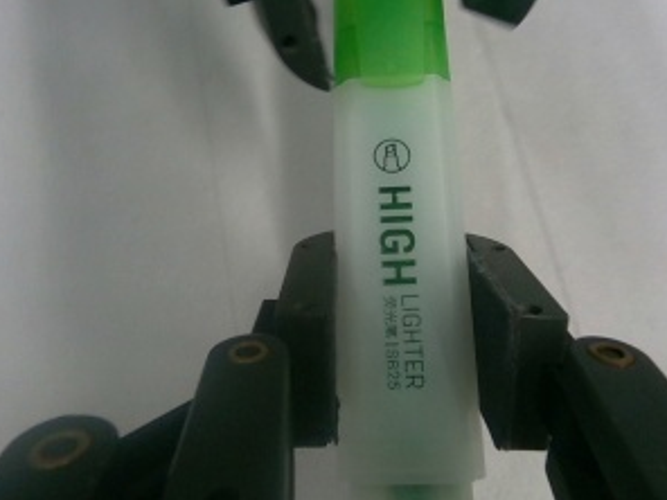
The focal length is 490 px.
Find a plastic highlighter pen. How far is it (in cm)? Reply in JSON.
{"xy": [411, 433], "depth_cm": 7.1}
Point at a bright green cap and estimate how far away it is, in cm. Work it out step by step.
Location: (390, 28)
Opposite edges: (336, 31), (442, 31)
Size in pixels = 442 - 336 = 106 px
Actual size ~ 1.9 cm
Depth = focal length * actual size / size in pixels = 490 * 1.9 / 106 = 8.8 cm
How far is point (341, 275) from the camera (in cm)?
7.9
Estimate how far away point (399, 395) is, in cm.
7.2
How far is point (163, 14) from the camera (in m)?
0.153
